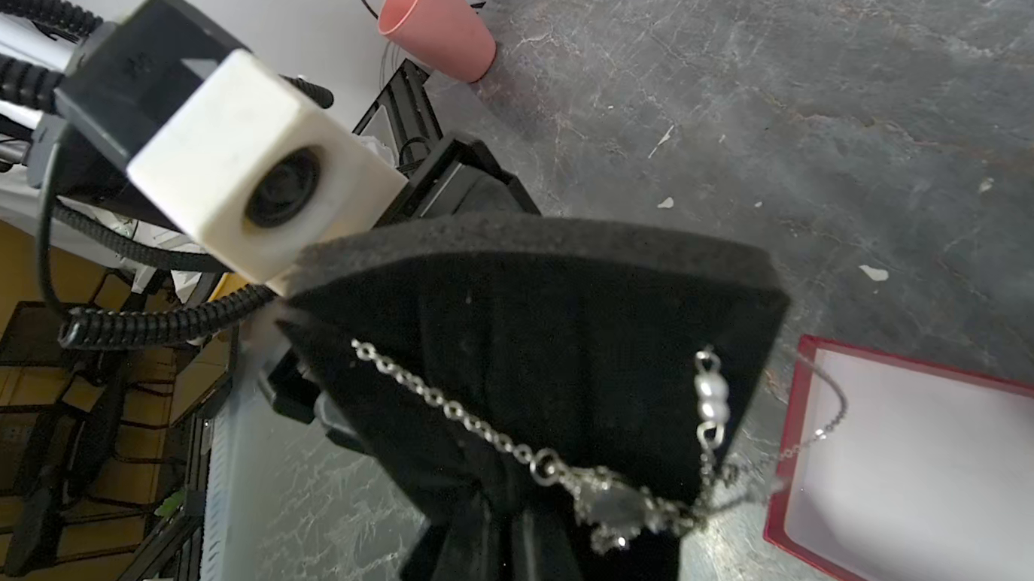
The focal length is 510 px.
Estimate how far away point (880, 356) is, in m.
0.210
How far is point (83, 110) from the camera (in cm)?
9.0
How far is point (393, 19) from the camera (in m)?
0.503
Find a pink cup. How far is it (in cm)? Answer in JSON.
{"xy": [430, 19], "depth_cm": 46.8}
